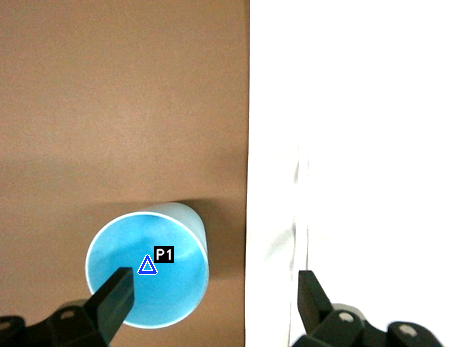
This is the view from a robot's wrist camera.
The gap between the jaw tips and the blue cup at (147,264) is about 3.9 inches.
